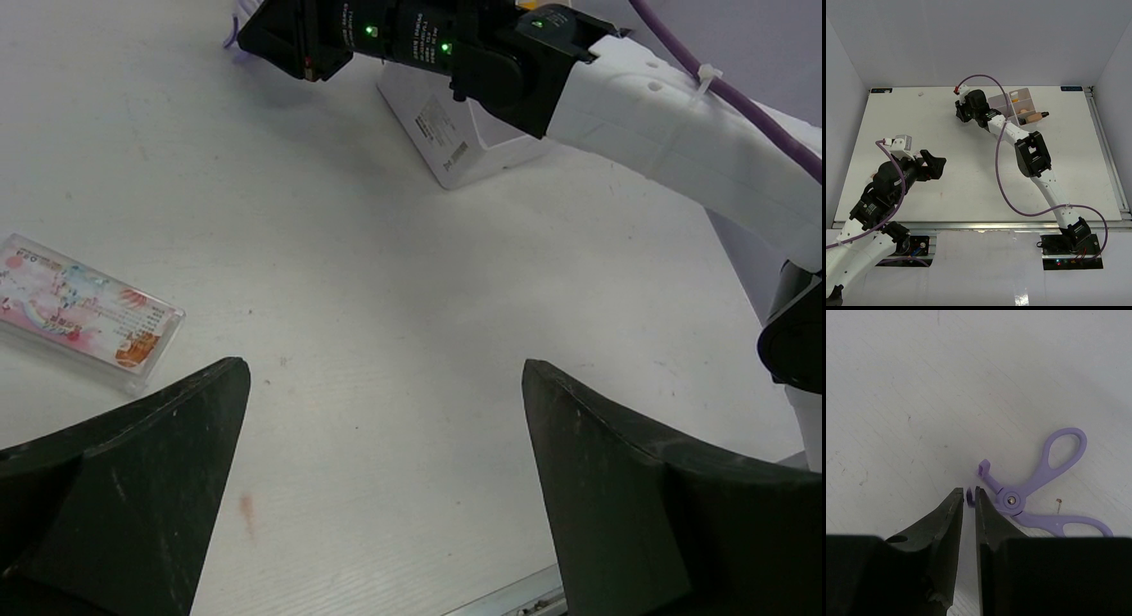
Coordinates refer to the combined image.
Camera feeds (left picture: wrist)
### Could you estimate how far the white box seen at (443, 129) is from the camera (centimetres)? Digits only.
47.8

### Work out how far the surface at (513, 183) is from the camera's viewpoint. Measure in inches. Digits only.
22.2

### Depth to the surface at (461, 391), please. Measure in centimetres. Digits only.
43.6

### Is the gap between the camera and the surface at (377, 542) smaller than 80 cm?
Yes

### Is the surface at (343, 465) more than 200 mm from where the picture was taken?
Yes

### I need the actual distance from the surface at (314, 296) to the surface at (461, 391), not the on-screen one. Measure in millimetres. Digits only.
150

